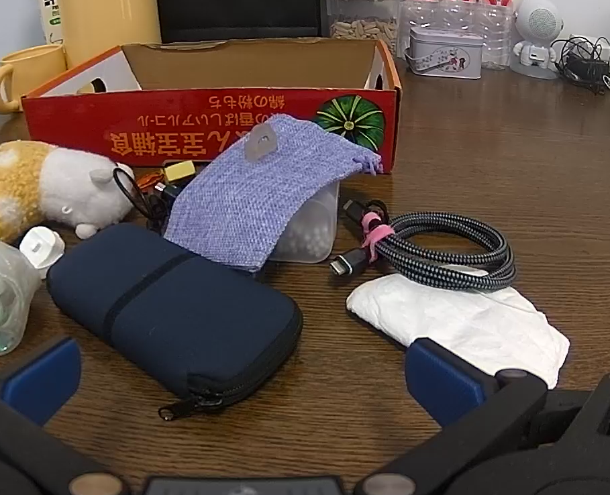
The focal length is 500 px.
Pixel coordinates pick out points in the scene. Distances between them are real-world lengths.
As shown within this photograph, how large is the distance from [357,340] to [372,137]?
0.191 metres

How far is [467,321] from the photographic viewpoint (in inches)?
9.39

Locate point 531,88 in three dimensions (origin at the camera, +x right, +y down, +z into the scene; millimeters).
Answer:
(341, -229, 660)

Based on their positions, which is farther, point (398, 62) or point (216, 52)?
point (398, 62)

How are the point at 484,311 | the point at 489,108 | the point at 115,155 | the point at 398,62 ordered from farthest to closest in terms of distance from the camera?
the point at 398,62, the point at 489,108, the point at 115,155, the point at 484,311

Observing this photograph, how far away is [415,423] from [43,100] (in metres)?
0.385

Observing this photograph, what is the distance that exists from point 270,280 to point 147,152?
0.631 feet

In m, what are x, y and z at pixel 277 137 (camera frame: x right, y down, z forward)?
(-0.018, -0.074, 0.332)

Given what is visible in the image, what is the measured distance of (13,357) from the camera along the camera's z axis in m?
0.222

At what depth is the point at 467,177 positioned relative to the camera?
39.8 cm

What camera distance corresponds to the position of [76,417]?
197 mm

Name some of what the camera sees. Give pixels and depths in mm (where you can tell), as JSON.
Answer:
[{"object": "braided cable", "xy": [439, 253]}, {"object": "white tissue", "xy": [459, 323], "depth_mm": 237}, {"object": "navy zip pouch", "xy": [177, 310], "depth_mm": 220}, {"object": "purple cloth bag", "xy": [258, 196], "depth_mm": 270}]

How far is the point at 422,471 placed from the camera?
0.064 m

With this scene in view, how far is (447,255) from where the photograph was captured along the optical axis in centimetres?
26.2

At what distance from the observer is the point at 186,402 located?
199 mm

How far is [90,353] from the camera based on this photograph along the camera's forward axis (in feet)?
0.755

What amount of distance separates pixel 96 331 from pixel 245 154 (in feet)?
0.485

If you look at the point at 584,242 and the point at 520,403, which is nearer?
the point at 520,403
